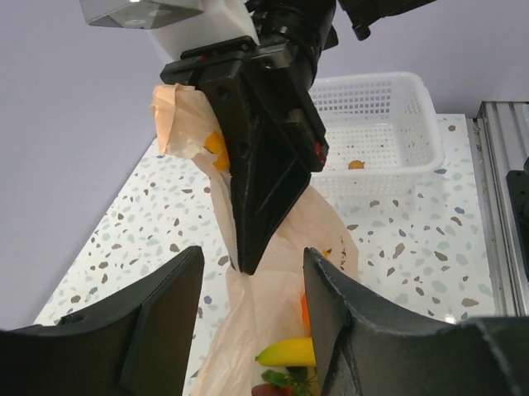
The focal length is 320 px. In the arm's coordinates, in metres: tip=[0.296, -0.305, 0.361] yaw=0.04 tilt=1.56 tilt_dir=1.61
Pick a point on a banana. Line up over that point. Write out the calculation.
Banana: at (294, 352)
Where the gripper would land: (321, 394)
Gap right in the picture ~ -0.022 m
Gap up in the picture ~ 0.033 m
Picture right, in the arm's axes = (cos(yaw), sin(yaw)) = (cos(0.04), sin(0.04)) = (0.999, 0.040)
Picture up, in the arm's axes = (-sin(yaw), cos(yaw)) = (-0.040, 0.999)
Move = gap right * picture right + gap up * picture up = -0.022 * (0.999, 0.040) + 0.033 * (-0.040, 0.999) = (-0.023, 0.032) m
Target = tip + move = (0.296, -0.305) + (-0.023, 0.032) = (0.273, -0.273) m
Distance to move = sqrt((-0.023)**2 + 0.032**2) = 0.039 m
Lined up already (within 0.02 m)? 0.039 >= 0.02, so no
